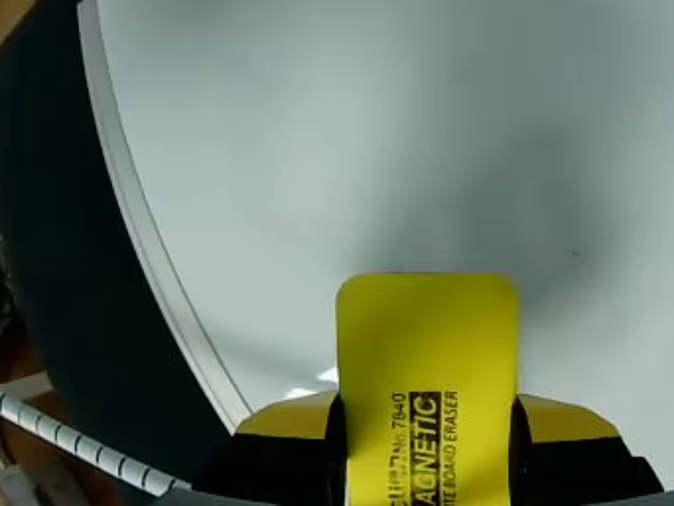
1. How far is the eraser located at (x=426, y=420) from where the picture was taken?
93 millimeters
2. Distance, point (x=140, y=371) to the eraser located at (x=426, y=420)?
164 millimeters
3. Please report the distance between the lens and point (x=140, y=371).
196 millimeters
